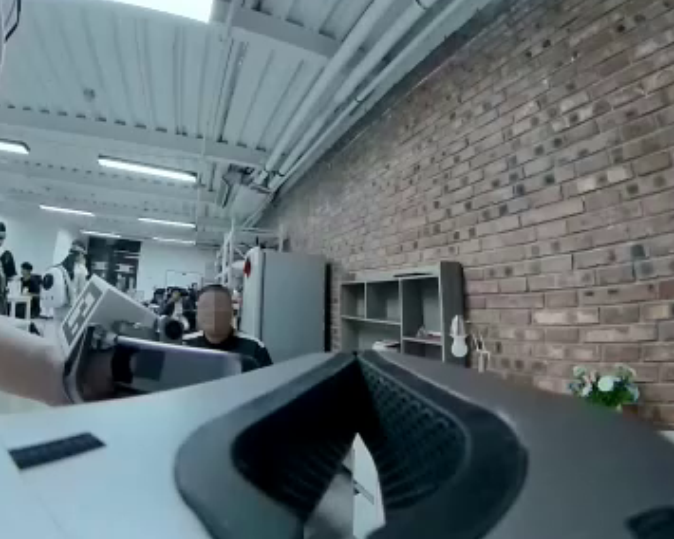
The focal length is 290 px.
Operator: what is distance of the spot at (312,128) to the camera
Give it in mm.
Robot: Depth: 2156mm.
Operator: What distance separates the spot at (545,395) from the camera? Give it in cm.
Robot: The spot at (545,395) sits about 6.8cm away.
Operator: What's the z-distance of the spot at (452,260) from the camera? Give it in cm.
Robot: The spot at (452,260) sits about 124.4cm away.
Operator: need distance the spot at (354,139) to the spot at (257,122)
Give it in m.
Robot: Straight line: 1.257m.
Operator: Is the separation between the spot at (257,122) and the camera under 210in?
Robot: yes
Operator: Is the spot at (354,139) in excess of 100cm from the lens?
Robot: yes
